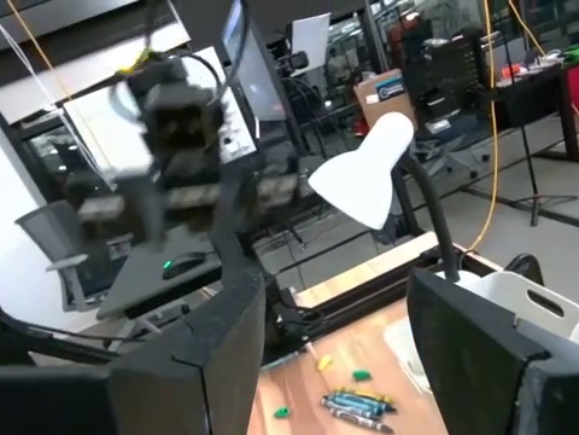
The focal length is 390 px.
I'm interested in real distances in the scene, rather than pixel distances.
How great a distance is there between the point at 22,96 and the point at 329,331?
3523 mm

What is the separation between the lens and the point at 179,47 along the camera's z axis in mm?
3317

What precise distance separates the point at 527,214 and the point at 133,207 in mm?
2653

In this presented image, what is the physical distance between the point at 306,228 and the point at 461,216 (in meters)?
1.412

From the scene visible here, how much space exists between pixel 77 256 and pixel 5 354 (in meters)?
2.122

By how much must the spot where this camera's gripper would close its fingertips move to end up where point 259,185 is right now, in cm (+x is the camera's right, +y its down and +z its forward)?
(-4.0, -4.6, 22.7)

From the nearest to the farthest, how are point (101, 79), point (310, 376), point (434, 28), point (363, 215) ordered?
1. point (363, 215)
2. point (310, 376)
3. point (101, 79)
4. point (434, 28)

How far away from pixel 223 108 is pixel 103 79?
11.208 ft

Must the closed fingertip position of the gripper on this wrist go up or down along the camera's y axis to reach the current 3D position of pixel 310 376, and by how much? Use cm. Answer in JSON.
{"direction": "down", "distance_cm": 22.5}

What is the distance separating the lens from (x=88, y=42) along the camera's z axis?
123.93 inches

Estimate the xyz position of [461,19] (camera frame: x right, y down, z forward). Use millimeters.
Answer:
(1642, -1883, 3641)

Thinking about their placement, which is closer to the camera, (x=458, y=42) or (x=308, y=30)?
(x=458, y=42)

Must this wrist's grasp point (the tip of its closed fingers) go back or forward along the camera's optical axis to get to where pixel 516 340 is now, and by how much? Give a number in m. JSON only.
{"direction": "back", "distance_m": 0.044}

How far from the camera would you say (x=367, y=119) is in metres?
2.258

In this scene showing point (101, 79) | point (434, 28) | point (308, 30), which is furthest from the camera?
point (434, 28)

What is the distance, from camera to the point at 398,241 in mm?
2757

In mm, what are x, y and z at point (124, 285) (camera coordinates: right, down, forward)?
(-482, 201, 1166)

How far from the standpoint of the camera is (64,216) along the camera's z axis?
2796 mm

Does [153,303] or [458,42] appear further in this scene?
[458,42]

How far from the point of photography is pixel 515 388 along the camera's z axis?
5.9cm

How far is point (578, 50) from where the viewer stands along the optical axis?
251.2 centimetres

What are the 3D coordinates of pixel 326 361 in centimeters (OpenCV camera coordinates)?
(5.8, 22.6, 61.0)

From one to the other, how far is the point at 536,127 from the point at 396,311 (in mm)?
3854

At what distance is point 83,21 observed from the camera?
305.2cm

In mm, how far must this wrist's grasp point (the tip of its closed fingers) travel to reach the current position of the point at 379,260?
757

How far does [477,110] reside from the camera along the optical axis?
2.244m

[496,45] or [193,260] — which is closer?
[193,260]
